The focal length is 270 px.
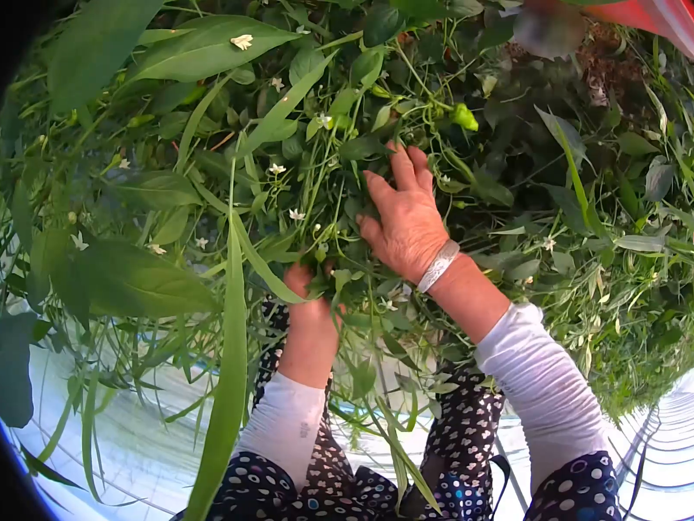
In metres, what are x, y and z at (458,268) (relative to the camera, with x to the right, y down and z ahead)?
(0.102, 0.007, 0.230)

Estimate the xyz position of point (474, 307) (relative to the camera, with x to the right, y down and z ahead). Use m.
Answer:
(0.113, 0.042, 0.215)

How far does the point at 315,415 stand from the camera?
281 millimetres

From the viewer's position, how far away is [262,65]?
27.1 cm

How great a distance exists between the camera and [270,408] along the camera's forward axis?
26.9cm

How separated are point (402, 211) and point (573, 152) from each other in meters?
0.200

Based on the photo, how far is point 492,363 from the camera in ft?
0.677

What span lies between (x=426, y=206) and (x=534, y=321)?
0.510ft

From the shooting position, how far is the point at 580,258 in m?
0.265

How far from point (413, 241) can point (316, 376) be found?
7.53 inches

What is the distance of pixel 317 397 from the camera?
281 millimetres

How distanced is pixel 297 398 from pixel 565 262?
0.359 metres

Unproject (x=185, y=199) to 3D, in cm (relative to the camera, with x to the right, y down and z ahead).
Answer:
(-11.5, -4.2, 16.1)

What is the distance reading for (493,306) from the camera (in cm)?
21.1

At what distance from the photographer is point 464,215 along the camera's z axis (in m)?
0.359

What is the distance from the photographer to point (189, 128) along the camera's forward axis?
190 mm

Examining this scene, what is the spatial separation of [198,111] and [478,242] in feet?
1.232
